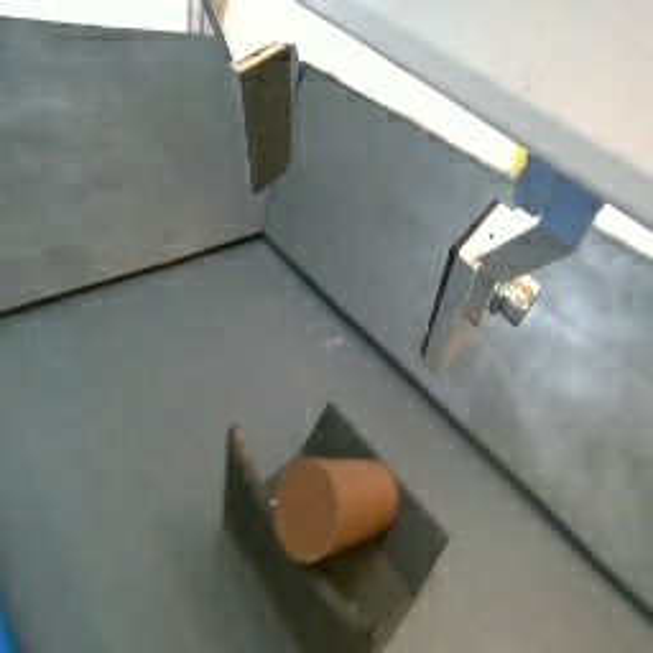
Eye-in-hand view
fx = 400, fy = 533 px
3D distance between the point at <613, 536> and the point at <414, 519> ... 18.1 centimeters
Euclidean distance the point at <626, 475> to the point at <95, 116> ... 57.1 centimeters
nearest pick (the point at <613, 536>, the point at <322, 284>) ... the point at <613, 536>
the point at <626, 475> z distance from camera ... 33.3 centimeters
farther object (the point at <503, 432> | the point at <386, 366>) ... the point at <386, 366>
